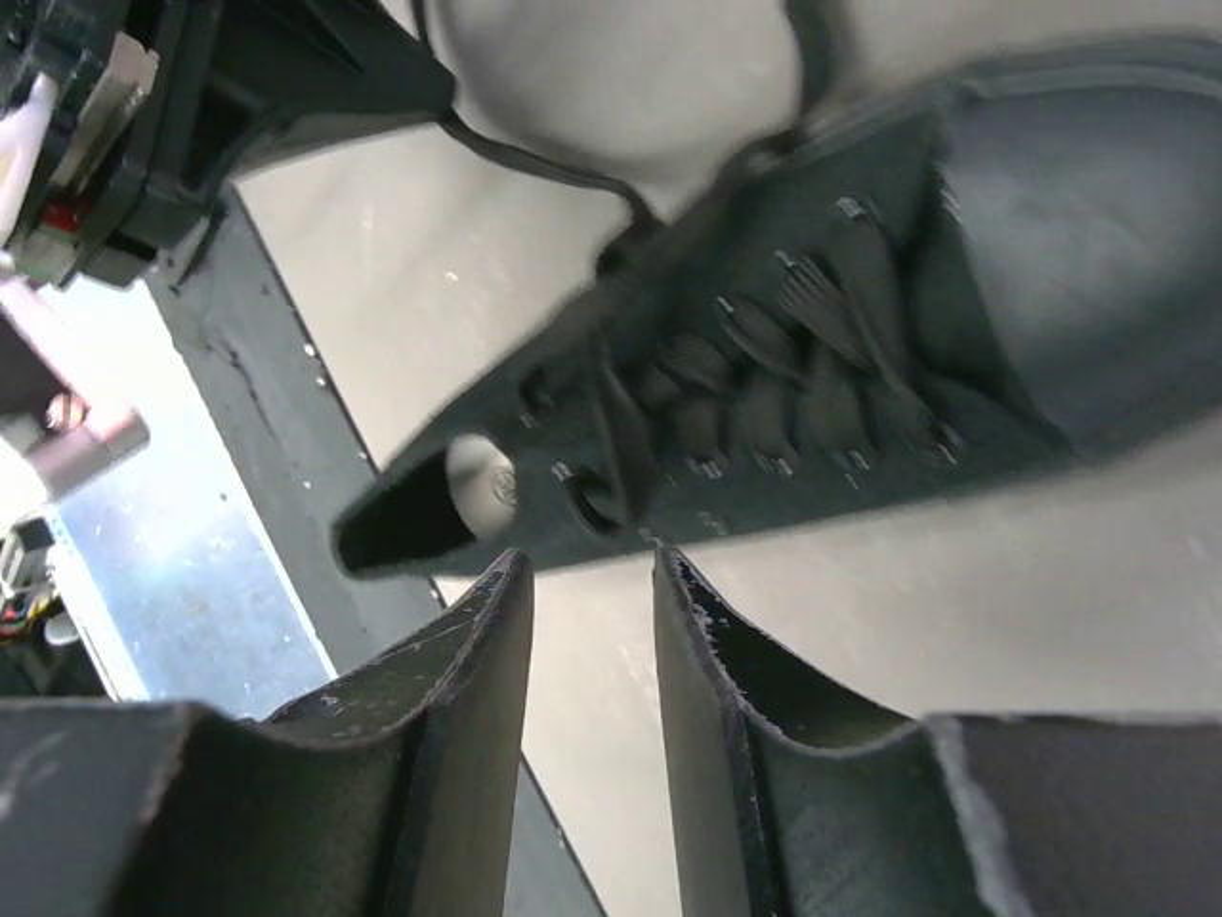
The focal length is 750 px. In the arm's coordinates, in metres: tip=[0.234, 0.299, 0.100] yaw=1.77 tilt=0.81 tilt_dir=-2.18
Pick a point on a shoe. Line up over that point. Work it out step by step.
Shoe: pixel (948, 291)
Going straight down, the gripper lands at: (692, 506)
Gap right in the picture ≈ 0.051 m
Gap up in the picture ≈ 0.054 m
Picture right, in the arm's axes = (cos(yaw), sin(yaw)) = (cos(1.77), sin(1.77)) = (-0.198, 0.980)
Picture up, in the arm's axes = (-sin(yaw), cos(yaw)) = (-0.980, -0.198)
Move = gap right * picture right + gap up * picture up = 0.051 * (-0.198, 0.980) + 0.054 * (-0.980, -0.198) = (-0.063, 0.039) m
Target = tip + move = (0.234, 0.299) + (-0.063, 0.039) = (0.171, 0.338) m
Distance to move = sqrt((-0.063)^2 + 0.039^2) = 0.074 m
Already lined up (within 0.02 m)? 0.074 >= 0.02, so no
